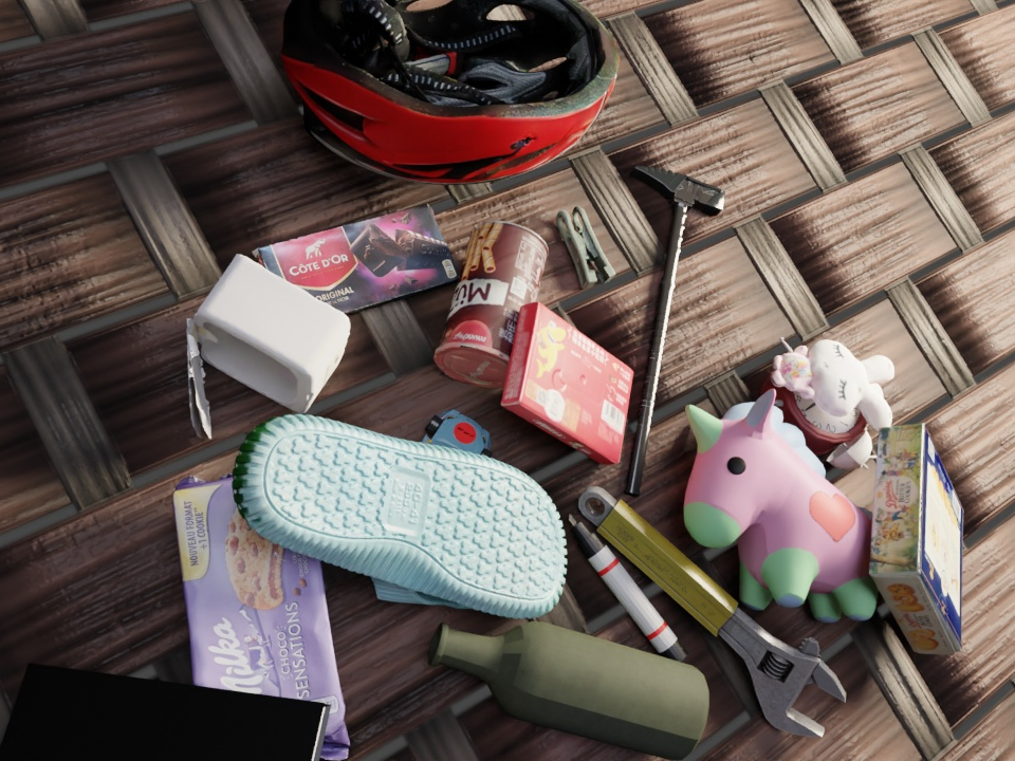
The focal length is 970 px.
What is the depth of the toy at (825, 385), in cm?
85.2
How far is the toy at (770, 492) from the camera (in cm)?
81.7
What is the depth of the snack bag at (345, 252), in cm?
80.2
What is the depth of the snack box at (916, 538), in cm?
82.6
